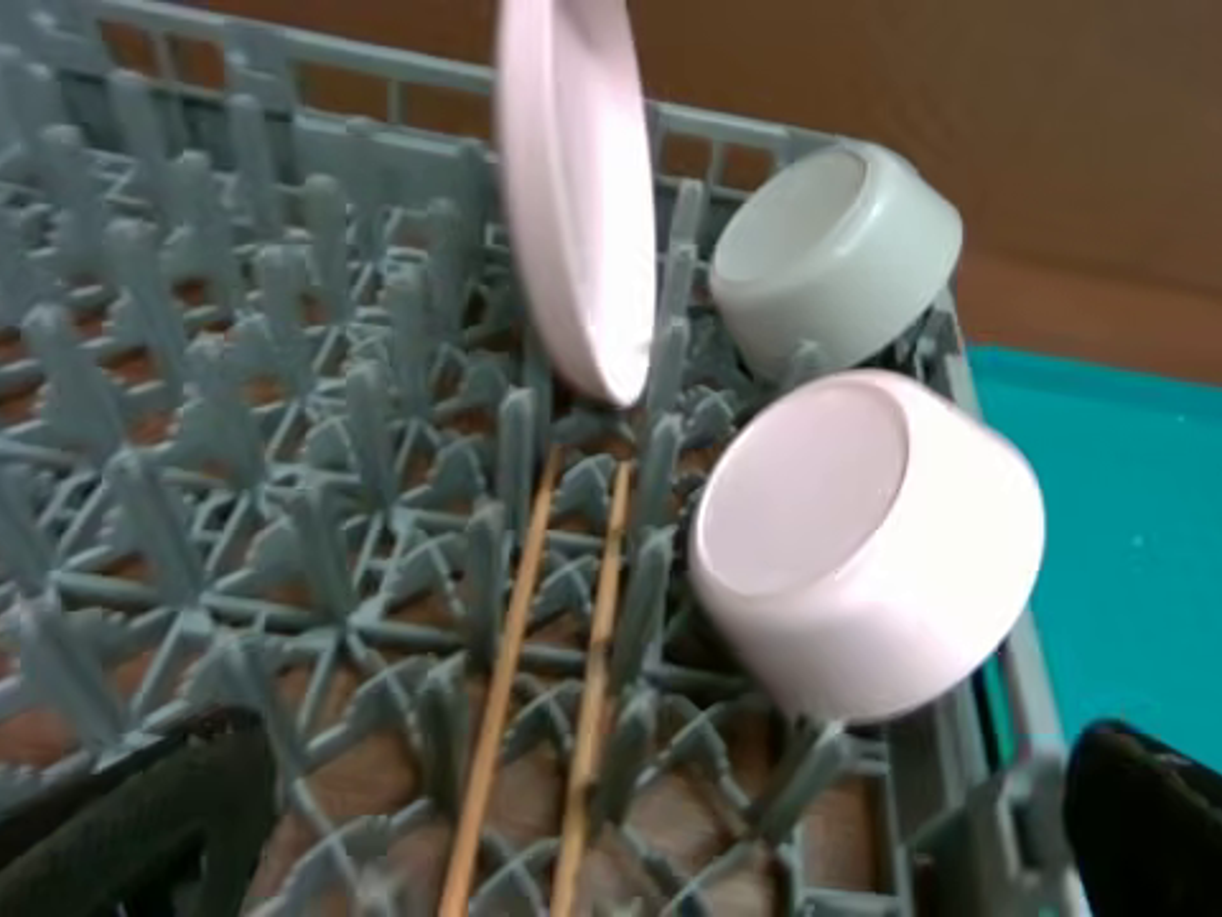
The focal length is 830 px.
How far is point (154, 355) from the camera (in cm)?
35.1
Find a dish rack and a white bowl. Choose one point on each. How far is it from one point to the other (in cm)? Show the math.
Dish rack: at (217, 411), depth ≈ 30.4 cm
White bowl: at (866, 533), depth ≈ 23.1 cm
Difference in the image plane ≈ 22.6 cm
Depth difference = 30.4 − 23.1 = 7.3 cm
Total distance = √(difference in the image plane² + depth difference²) = √(22.6² + 7.3²) = 23.7 cm
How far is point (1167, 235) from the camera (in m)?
0.558
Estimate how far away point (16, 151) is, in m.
0.399
